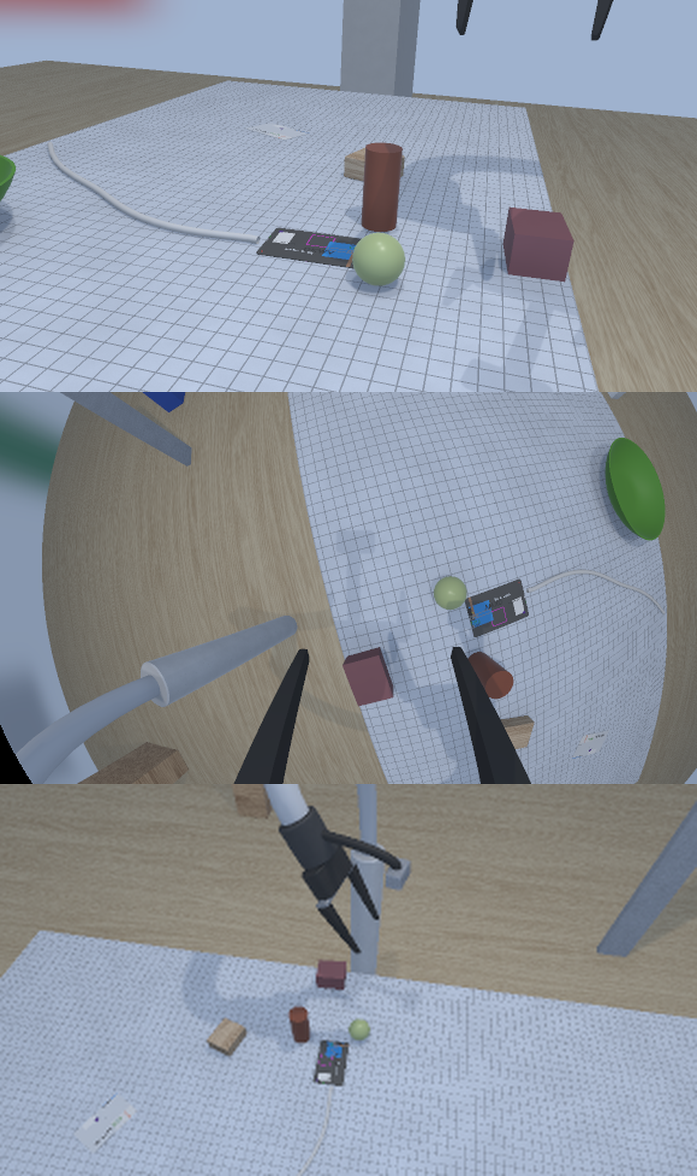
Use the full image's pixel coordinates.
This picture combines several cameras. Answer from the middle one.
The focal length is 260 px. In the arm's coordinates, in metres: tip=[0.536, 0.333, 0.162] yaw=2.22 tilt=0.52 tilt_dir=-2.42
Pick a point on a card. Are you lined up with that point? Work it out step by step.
Card: pixel (497, 607)
Where the gripper would land: (385, 609)
Offset right in the picture ≈ 0.146 m
Offset up in the picture ≈ -0.004 m
Picture right, in the arm's axes = (cos(yaw), sin(yaw)) = (cos(2.22), sin(2.22)) = (-0.605, 0.797)
Picture up, in the arm's axes = (-sin(yaw), cos(yaw)) = (-0.797, -0.605)
Move = offset right * picture right + offset up * picture up = 0.146 * (-0.605, 0.797) + (-0.004) * (-0.797, -0.605) = (-0.085, 0.119) m
Goal = tip + move = (0.536, 0.333) + (-0.085, 0.119) = (0.451, 0.452) m
Distance to move = sqrt((-0.085)^2 + 0.119^2) = 0.146 m
Lined up (within 0.02 m)? 0.146 >= 0.02, so no
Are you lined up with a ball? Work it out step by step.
Ball: pixel (449, 593)
Where the gripper would land: (385, 609)
Offset right in the picture ≈ 0.072 m
Offset up in the picture ≈ 0.021 m
Picture right, in the arm's axes = (cos(yaw), sin(yaw)) = (cos(2.22), sin(2.22)) = (-0.605, 0.797)
Picture up, in the arm's axes = (-sin(yaw), cos(yaw)) = (-0.797, -0.605)
Move = offset right * picture right + offset up * picture up = 0.072 * (-0.605, 0.797) + 0.021 * (-0.797, -0.605) = (-0.060, 0.045) m
Goal = tip + move = (0.536, 0.333) + (-0.060, 0.045) = (0.476, 0.378) m
Distance to move = sqrt((-0.060)^2 + 0.045^2) = 0.075 m
Lined up (within 0.02 m)? 0.075 >= 0.02, so no
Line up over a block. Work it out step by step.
Block: pixel (368, 678)
Where the gripper would land: (385, 609)
Offset right in the picture ≈ -0.020 m
Offset up in the picture ≈ -0.075 m
Picture right, in the arm's axes = (cos(yaw), sin(yaw)) = (cos(2.22), sin(2.22)) = (-0.605, 0.797)
Picture up, in the arm's axes = (-sin(yaw), cos(yaw)) = (-0.797, -0.605)
Move = offset right * picture right + offset up * picture up = -0.020 * (-0.605, 0.797) + (-0.075) * (-0.797, -0.605) = (0.072, 0.029) m
Goal = tip + move = (0.536, 0.333) + (0.072, 0.029) = (0.608, 0.362) m
Distance to move = sqrt(0.072^2 + 0.029^2) = 0.078 m
Lined up to begin with (within 0.02 m)? 0.078 >= 0.02, so no
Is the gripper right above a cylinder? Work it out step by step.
Cylinder: pixel (491, 674)
Where the gripper would land: (385, 609)
Offset right in the picture ≈ 0.112 m
Offset up in the picture ≈ -0.065 m
Picture right, in the arm's axes = (cos(yaw), sin(yaw)) = (cos(2.22), sin(2.22)) = (-0.605, 0.797)
Picture up, in the arm's axes = (-sin(yaw), cos(yaw)) = (-0.797, -0.605)
Move = offset right * picture right + offset up * picture up = 0.112 * (-0.605, 0.797) + (-0.065) * (-0.797, -0.605) = (-0.016, 0.129) m
Goal = tip + move = (0.536, 0.333) + (-0.016, 0.129) = (0.520, 0.462) m
Distance to move = sqrt((-0.016)^2 + 0.129^2) = 0.130 m
Lined up (within 0.02 m)? 0.130 >= 0.02, so no
